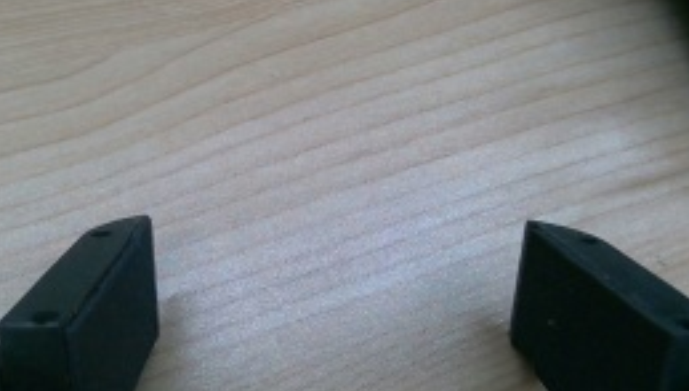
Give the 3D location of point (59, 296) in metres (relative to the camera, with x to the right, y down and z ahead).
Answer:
(-0.034, 0.012, 0.066)

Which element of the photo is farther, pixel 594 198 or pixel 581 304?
pixel 594 198

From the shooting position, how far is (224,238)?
0.118 meters

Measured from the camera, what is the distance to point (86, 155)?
0.124 metres

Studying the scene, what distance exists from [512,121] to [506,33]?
0.093 feet

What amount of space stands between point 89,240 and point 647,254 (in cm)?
11.0

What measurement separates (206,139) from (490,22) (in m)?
0.081

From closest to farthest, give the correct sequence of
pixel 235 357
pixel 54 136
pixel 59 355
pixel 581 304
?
pixel 59 355 → pixel 581 304 → pixel 235 357 → pixel 54 136

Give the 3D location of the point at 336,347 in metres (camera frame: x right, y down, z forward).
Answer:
(-0.002, 0.029, 0.109)

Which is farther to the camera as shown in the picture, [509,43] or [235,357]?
[509,43]

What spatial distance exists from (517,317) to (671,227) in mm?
46

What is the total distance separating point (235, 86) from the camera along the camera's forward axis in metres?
0.139

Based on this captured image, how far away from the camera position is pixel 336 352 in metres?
0.108

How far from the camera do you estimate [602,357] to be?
2.95 inches

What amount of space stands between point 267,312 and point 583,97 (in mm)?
93

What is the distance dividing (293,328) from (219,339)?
0.047 ft

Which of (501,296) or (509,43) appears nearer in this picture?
(501,296)

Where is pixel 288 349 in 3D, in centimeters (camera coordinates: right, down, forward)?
(-1.1, 2.9, 10.7)

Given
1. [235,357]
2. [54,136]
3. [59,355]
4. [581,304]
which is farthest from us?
[54,136]

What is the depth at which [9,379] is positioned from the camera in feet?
0.196

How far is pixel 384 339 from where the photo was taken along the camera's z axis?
11.1cm

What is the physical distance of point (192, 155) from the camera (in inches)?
5.02

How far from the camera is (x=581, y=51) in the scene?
0.154m
